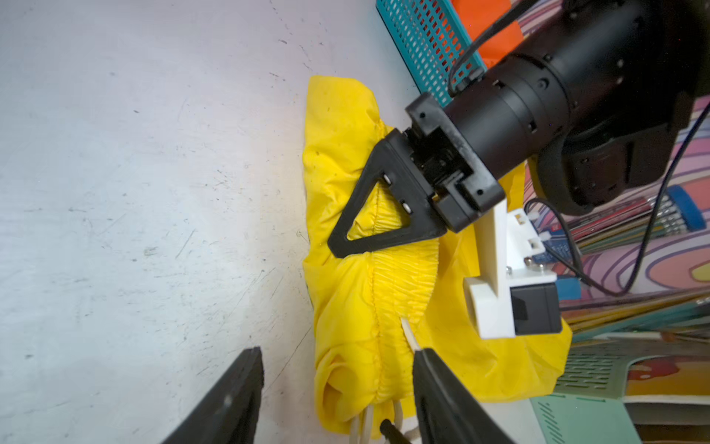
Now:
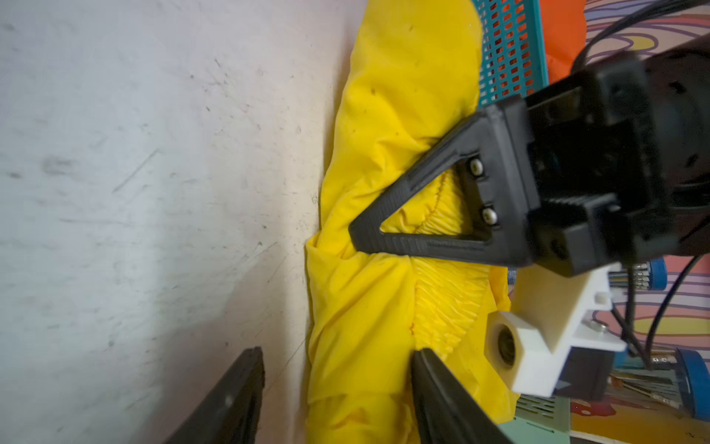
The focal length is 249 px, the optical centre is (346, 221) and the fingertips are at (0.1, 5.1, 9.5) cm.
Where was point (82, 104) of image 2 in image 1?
[156, 218]
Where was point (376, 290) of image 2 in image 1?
[342, 281]
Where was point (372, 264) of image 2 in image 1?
[340, 264]
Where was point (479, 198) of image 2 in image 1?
[396, 198]
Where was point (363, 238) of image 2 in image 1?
[338, 248]
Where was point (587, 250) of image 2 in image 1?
[457, 210]
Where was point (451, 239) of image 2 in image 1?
[393, 231]
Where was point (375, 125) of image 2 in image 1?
[321, 173]
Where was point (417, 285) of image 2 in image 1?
[374, 271]
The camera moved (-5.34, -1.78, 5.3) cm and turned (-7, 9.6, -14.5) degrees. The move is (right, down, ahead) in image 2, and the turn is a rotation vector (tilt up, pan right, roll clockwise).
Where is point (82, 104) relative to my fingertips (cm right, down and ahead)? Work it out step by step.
In image 1: (156, 218)
Lens distortion: small, but non-square pixels can throw off triangulation
Depth ≈ 7.8 cm
Right of the camera ≈ -8.4 cm
Down from the camera ≈ -3.4 cm
Offset = (right, down, depth) - fingertips = (-8.4, -3.4, 7.8) - (0.1, 5.1, 9.5) = (-8.5, -8.5, -1.7) cm
Is that point where the fingertips would close? no
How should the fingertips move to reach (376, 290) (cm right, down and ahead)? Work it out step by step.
In image 1: (342, 281)
Lens distortion: small
Without the rotation = (342, 281) rotated by (7, -9.6, 14.5) degrees = (289, 243)
Parallax in x = 289 - 376 = -87 px
Pixels from centre = 289 - 346 = -57 px
Depth = (focal length × move right - pixels from centre × move ahead) / parallax = (249 × (-5.34) - (-57) × 5.3) / (-87) = (-1329.66 - (-302.1)) / (-87) = -1027.56 / (-87) = 11.8 cm
Right of the camera ≈ 1.4 cm
Down from the camera ≈ 3.0 cm
Offset = (right, down, depth) - fingertips = (1.4, 3.0, 11.8) - (0.1, 5.1, 9.5) = (1.3, -2.1, 2.3) cm
Is that point where the fingertips would close? no
